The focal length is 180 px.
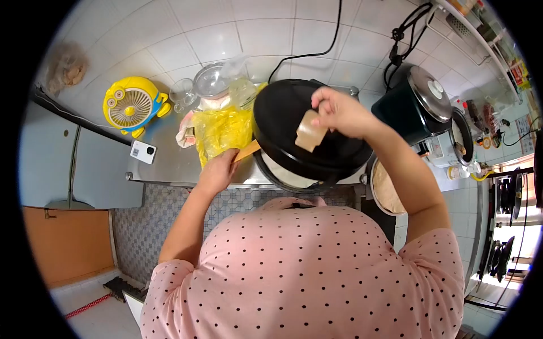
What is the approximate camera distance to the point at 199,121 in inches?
19.41

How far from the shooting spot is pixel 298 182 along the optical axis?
51.2cm

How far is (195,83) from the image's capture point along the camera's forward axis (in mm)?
465

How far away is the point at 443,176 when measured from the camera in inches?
22.65

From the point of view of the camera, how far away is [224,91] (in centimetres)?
47.0

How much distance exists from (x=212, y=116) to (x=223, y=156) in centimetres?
21.2

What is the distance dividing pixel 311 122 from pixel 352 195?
125.1 centimetres

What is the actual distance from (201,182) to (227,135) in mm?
243

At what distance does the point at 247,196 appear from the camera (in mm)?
1309

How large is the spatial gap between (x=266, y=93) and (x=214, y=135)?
251 mm

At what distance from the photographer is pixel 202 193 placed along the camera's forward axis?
0.341m

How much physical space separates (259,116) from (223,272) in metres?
0.279

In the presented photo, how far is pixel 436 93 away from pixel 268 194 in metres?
1.263

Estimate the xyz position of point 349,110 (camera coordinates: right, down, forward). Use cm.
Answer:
(10.6, -9.6, 25.6)

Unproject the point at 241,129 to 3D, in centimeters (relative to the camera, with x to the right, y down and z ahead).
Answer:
(-13.5, -12.8, 53.6)

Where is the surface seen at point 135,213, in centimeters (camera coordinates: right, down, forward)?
(-150.4, 44.4, 125.3)

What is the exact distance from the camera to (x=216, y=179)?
356 millimetres

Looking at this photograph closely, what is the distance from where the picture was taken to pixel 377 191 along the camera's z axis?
526 mm
